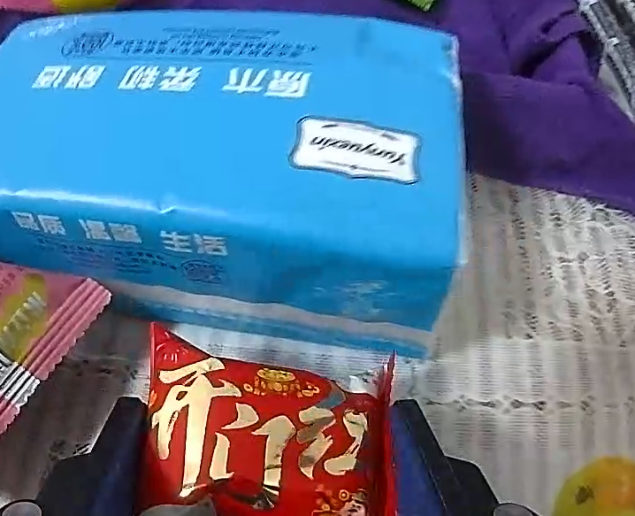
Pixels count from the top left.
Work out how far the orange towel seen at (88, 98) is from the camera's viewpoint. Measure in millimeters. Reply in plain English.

I don't see any orange towel in this image.

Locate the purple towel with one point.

(523, 42)

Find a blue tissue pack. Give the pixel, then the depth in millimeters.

(204, 175), 114 mm

